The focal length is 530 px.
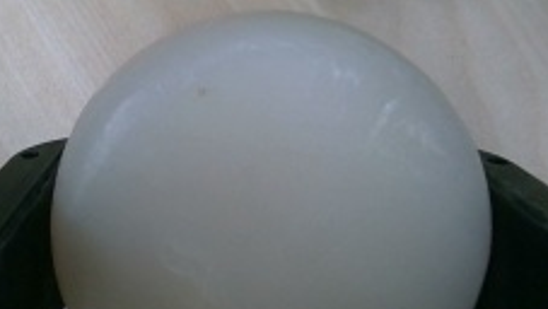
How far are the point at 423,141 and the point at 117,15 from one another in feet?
0.41

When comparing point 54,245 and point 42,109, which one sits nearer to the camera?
point 54,245

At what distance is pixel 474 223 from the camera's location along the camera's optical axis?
0.263 feet

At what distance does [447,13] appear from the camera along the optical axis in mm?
171

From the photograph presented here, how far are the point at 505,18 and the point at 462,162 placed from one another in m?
0.11

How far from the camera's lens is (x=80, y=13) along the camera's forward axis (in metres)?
0.17

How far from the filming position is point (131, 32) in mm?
168

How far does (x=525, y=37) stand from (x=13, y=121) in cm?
16.9

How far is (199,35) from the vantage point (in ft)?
0.24

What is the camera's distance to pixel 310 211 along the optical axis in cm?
7.3

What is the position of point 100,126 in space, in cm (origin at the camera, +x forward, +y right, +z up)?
(7.2, -2.5, 0.4)

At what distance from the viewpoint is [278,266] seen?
0.07m

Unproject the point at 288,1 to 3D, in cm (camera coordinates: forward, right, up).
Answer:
(16.9, 0.4, 4.9)

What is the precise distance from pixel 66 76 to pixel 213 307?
0.12 meters

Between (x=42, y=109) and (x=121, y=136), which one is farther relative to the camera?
(x=42, y=109)

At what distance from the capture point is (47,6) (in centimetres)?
16.6

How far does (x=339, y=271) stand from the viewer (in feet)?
0.25

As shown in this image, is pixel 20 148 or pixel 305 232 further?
pixel 20 148

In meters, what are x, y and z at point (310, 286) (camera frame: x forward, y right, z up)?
(0.075, 0.005, -0.018)

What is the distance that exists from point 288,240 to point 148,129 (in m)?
0.03
